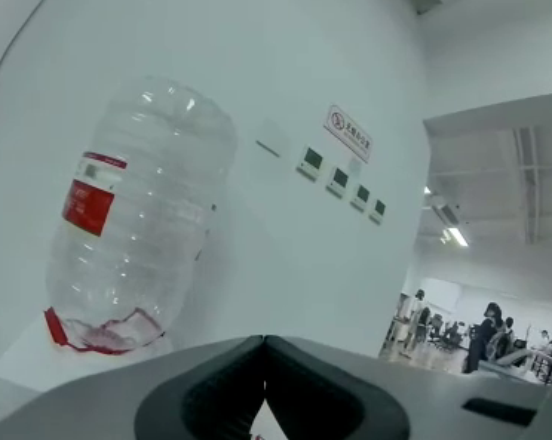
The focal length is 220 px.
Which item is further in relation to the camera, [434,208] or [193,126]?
[434,208]

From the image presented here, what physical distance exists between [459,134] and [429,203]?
2.697 metres

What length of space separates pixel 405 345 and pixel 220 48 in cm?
613.8

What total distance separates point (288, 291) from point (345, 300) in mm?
267

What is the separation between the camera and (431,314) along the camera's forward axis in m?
5.127

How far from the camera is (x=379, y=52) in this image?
0.928 m

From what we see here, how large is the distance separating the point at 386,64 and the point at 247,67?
810mm

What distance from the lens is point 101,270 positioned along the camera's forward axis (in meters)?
0.245

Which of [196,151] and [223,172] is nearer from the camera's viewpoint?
[196,151]

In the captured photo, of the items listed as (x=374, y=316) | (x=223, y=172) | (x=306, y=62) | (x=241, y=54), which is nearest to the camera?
(x=223, y=172)

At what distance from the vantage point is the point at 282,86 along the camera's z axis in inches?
25.78

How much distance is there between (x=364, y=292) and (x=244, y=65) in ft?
3.001

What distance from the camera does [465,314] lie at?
15.909 ft

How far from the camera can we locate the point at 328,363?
77 mm

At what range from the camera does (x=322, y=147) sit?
731mm

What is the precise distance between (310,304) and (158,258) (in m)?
0.567

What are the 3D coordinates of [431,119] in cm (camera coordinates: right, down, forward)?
(88.9, -58.2, 109.5)

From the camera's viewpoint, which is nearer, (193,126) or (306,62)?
(193,126)

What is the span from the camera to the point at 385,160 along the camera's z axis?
2.979 ft

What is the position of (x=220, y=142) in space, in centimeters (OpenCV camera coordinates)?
(-8.6, -12.1, 33.4)

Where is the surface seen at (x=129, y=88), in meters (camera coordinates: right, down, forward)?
(-0.217, -0.202, 0.273)

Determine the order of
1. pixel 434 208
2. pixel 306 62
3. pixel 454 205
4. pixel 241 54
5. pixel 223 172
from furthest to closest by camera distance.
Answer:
pixel 454 205
pixel 434 208
pixel 306 62
pixel 241 54
pixel 223 172

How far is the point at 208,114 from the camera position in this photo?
30.9cm
